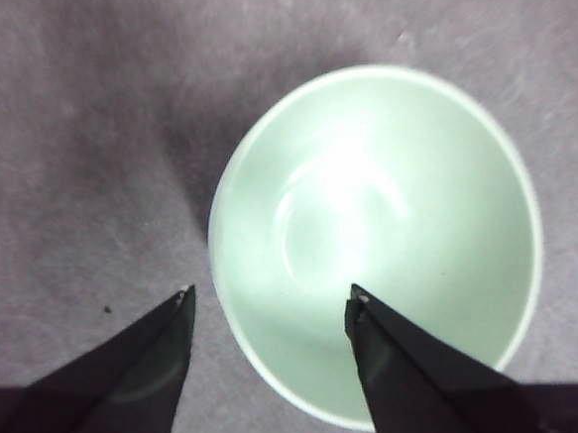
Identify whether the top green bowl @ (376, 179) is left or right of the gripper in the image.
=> Right.
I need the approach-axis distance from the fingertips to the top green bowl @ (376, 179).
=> 5.0 in.
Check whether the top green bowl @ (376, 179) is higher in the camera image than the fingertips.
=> Yes.
